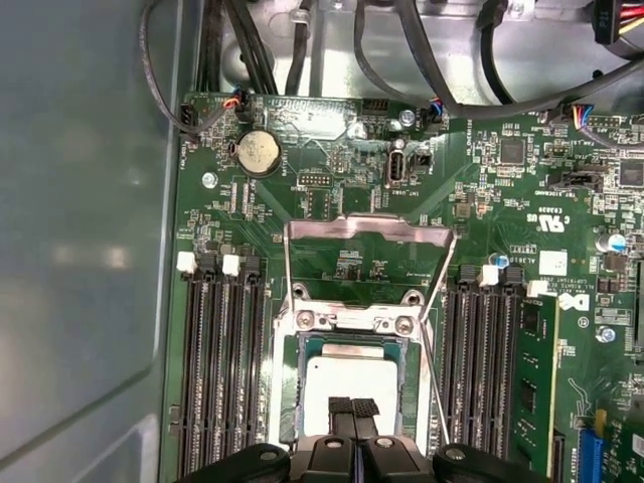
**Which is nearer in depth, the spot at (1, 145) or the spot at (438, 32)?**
The spot at (1, 145).

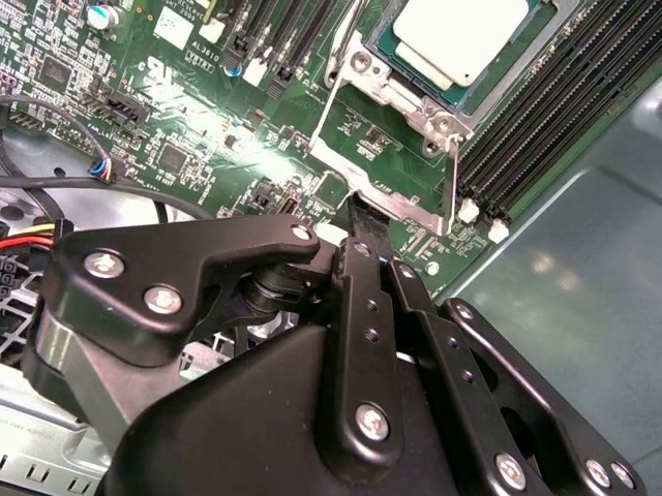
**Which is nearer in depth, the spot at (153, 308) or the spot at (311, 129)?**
The spot at (153, 308).

